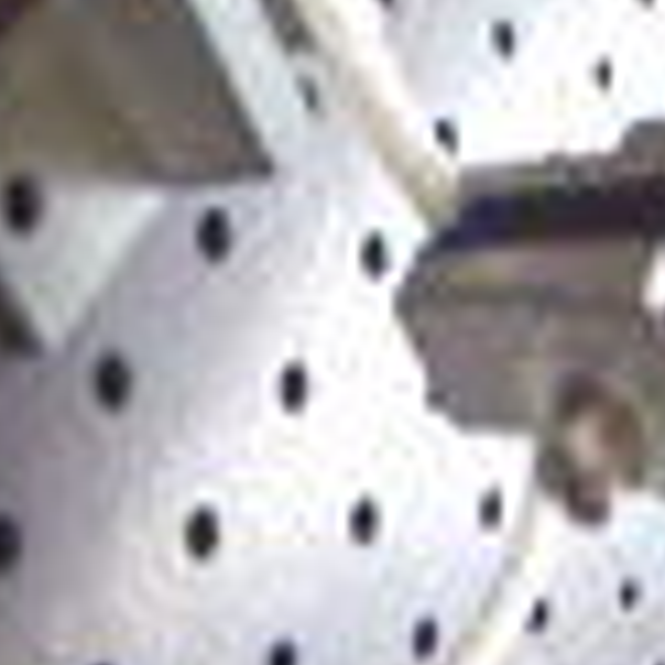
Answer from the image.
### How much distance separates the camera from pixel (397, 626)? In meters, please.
0.208 m

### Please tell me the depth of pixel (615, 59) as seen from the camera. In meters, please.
0.253 m

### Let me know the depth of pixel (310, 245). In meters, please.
0.191 m

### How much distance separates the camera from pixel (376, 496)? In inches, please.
8.0 in

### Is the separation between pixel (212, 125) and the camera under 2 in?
no

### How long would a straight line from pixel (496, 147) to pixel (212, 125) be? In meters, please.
0.088 m

